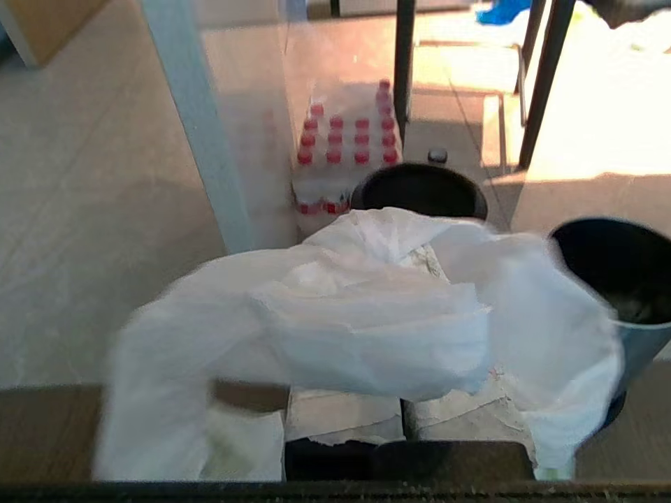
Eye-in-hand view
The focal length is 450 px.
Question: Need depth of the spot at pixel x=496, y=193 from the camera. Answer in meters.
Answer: 1.18m

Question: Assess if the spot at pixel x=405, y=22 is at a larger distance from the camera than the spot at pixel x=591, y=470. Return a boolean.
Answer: true

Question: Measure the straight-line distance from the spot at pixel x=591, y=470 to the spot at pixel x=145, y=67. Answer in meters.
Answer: 1.94m

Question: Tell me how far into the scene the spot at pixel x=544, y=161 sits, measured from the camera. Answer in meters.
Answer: 1.26m

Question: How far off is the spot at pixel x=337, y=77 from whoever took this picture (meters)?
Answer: 1.65m

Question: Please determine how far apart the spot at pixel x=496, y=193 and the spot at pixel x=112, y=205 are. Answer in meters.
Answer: 1.02m

